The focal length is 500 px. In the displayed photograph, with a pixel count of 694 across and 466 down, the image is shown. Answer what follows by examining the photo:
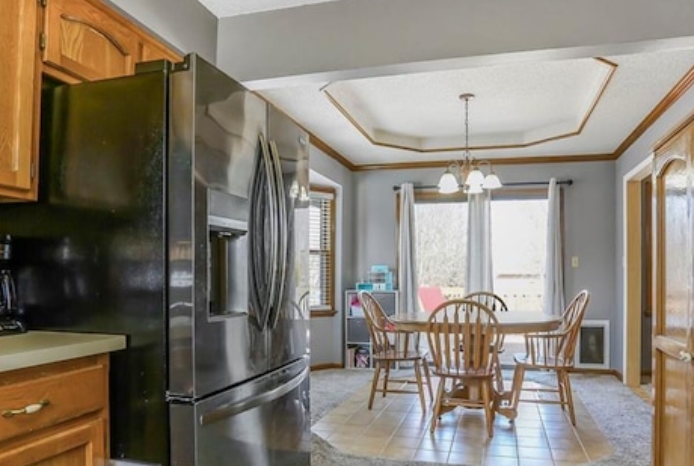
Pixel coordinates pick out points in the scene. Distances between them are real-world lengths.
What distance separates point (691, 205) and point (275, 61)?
1945 millimetres

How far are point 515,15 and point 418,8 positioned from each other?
0.44 meters

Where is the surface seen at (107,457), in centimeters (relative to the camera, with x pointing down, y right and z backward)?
(70, -74, -154)

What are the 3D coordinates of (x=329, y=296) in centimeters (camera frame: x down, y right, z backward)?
(74, -20, -575)

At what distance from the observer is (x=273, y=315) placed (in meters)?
1.96

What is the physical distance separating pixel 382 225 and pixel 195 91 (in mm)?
4609

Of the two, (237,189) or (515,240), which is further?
(515,240)

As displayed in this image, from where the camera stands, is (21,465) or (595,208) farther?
(595,208)

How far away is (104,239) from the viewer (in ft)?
5.43

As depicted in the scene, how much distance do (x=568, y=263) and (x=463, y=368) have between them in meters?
2.87

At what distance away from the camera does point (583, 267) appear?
545 cm

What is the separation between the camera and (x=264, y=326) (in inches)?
74.9

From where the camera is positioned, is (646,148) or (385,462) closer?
(385,462)

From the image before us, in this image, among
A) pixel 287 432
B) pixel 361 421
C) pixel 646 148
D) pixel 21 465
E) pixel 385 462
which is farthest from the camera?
pixel 646 148

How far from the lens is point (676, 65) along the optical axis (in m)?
3.11

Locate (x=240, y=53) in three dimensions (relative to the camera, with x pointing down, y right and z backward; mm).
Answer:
(-920, -545, -2663)

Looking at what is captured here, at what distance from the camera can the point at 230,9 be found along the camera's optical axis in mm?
2606

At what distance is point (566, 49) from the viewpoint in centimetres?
219

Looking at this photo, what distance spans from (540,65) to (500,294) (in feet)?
10.1

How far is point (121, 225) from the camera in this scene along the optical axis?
164 centimetres

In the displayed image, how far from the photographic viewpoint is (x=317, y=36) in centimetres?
252

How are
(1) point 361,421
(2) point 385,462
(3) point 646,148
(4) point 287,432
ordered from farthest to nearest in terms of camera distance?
(3) point 646,148
(1) point 361,421
(2) point 385,462
(4) point 287,432

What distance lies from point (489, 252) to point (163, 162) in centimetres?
461
